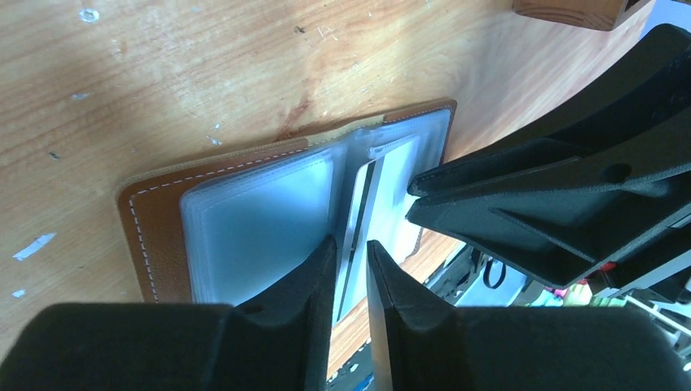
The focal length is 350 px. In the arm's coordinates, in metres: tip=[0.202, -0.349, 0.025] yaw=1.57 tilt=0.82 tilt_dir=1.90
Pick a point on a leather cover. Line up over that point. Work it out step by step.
Leather cover: at (151, 191)
Going straight down, the gripper lands at: (340, 236)
Offset right in the image ≈ -0.062 m
Offset up in the image ≈ 0.049 m
Image right, in the arm's axes = (cos(yaw), sin(yaw)) = (cos(1.57), sin(1.57)) = (0.001, 1.000)
Image up, in the arm's axes = (-sin(yaw), cos(yaw)) = (-1.000, 0.001)
Move = offset right × image right + offset up × image up = -0.062 × (0.001, 1.000) + 0.049 × (-1.000, 0.001) = (-0.049, -0.062) m
Target = tip + move = (0.202, -0.349) + (-0.049, -0.062) = (0.153, -0.411) m
Distance to move = √((-0.049)² + (-0.062)²) = 0.079 m
Lined up before the move (within 0.02 m)? 0.079 ≥ 0.02, so no
